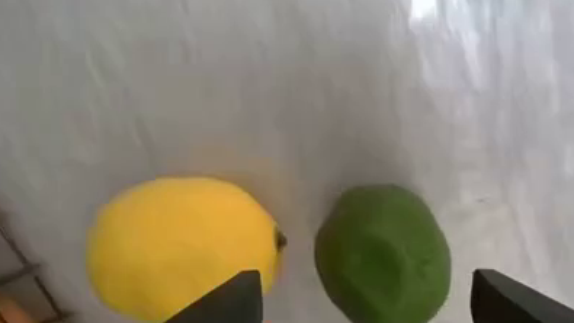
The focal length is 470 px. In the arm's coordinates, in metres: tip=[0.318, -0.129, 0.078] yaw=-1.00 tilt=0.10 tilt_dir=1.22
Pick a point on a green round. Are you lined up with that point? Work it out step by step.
Green round: at (384, 256)
Going straight down, the gripper lands at: (364, 229)
Gap right in the picture ≈ 0.006 m
Gap up in the picture ≈ -0.007 m
Picture right, in the arm's axes = (cos(yaw), sin(yaw)) = (cos(-1.00), sin(-1.00)) = (0.540, -0.841)
Picture up, in the arm's axes = (-sin(yaw), cos(yaw)) = (0.841, 0.540)
Move = gap right × picture right + gap up × picture up = 0.006 × (0.540, -0.841) + (-0.007) × (0.841, 0.540) = (-0.003, -0.009) m
Goal = tip + move = (0.318, -0.129) + (-0.003, -0.009) = (0.315, -0.138) m
Distance to move = √((-0.003)² + (-0.009)²) = 0.009 m
Lined up (within 0.02 m)? 0.009 < 0.02, so yes
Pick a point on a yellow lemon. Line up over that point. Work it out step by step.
Yellow lemon: at (180, 245)
Going straight down, the gripper lands at: (364, 229)
Gap right in the picture ≈ -0.059 m
Gap up in the picture ≈ -0.004 m
Picture right, in the arm's axes = (cos(yaw), sin(yaw)) = (cos(-1.00), sin(-1.00)) = (0.540, -0.841)
Picture up, in the arm's axes = (-sin(yaw), cos(yaw)) = (0.841, 0.540)
Move = gap right × picture right + gap up × picture up = -0.059 × (0.540, -0.841) + (-0.004) × (0.841, 0.540) = (-0.035, 0.047) m
Goal = tip + move = (0.318, -0.129) + (-0.035, 0.047) = (0.283, -0.082) m
Distance to move = √((-0.035)² + 0.047²) = 0.059 m
Lined up to begin with (within 0.02 m)? 0.059 ≥ 0.02, so no
